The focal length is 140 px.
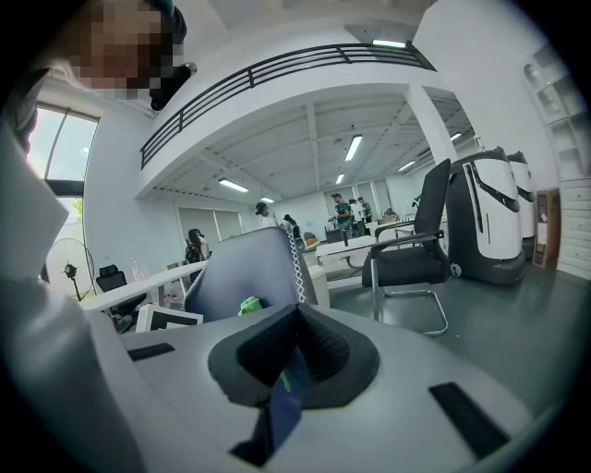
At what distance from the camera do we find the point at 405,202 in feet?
14.499

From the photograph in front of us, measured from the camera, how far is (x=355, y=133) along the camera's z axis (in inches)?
99.54

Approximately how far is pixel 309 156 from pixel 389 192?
338.7 cm

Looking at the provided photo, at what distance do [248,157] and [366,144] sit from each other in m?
3.096

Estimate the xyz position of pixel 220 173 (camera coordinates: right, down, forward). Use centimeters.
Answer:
(-190.8, -156.9, 304.3)

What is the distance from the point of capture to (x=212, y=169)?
2.772m

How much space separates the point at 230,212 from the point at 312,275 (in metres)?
5.256

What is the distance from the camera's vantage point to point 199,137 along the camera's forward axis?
1.510 metres

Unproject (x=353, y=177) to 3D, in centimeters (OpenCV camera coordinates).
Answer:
(209.4, -219.6, 481.2)

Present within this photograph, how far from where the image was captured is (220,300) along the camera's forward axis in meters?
0.299

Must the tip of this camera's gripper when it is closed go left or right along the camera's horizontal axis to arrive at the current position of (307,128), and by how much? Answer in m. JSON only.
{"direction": "right", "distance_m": 0.194}

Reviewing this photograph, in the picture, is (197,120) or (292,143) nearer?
(197,120)

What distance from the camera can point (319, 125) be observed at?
2235 mm

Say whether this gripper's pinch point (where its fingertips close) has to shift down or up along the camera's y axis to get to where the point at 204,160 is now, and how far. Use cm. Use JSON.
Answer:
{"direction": "up", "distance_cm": 141.8}

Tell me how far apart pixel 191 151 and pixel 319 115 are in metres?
2.173

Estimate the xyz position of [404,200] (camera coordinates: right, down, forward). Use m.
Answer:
(4.062, -1.353, 4.490)

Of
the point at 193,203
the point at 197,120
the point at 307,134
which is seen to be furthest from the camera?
the point at 193,203

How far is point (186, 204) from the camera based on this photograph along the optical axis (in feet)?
11.309

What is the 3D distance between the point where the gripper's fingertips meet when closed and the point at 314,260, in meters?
4.015

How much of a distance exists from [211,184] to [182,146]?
201.2cm

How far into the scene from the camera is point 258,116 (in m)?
1.466

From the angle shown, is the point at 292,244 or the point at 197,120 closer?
the point at 292,244

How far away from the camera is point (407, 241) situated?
56.2 centimetres

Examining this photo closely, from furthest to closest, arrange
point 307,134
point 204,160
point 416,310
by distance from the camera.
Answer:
1. point 307,134
2. point 204,160
3. point 416,310

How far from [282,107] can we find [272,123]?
0.636 meters

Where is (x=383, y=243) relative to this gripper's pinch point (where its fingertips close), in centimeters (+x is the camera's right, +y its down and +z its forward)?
(43.0, -1.9, 51.6)
